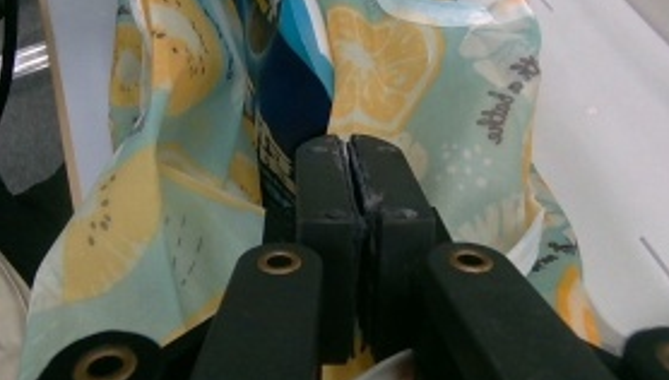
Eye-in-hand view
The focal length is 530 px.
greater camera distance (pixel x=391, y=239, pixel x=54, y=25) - pixel x=54, y=25
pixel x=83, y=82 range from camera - 43.9 centimetres
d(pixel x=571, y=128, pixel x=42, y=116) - 119.3 centimetres
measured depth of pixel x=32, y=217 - 44.9 centimetres
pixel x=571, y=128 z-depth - 39.1 centimetres
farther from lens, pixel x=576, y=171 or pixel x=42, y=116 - pixel x=42, y=116
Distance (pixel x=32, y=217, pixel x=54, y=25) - 18.2 centimetres
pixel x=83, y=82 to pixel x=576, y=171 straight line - 40.1 centimetres
